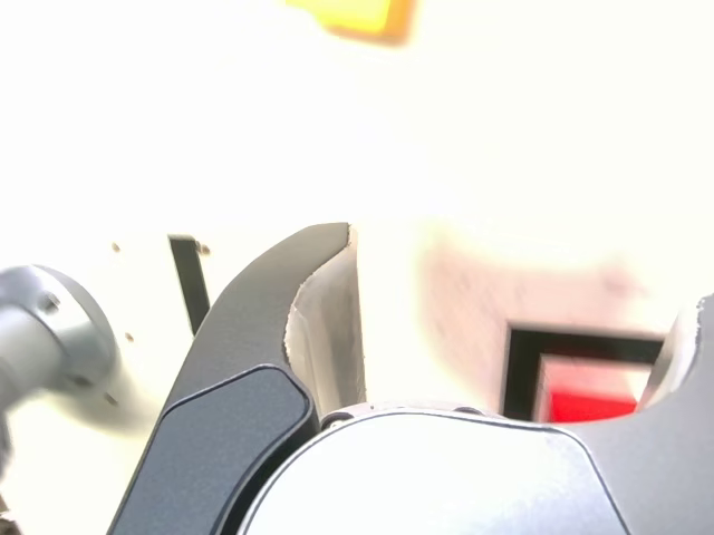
depth of pixel <296, 124> (cm) = 21
distance pixel <175, 416> to pixel <687, 98> (cm) = 20
camera-to-pixel <658, 157> distance (cm) = 17
distance camera to pixel <161, 354> (cm) = 29
depth to pixel <195, 420> (cm) = 7
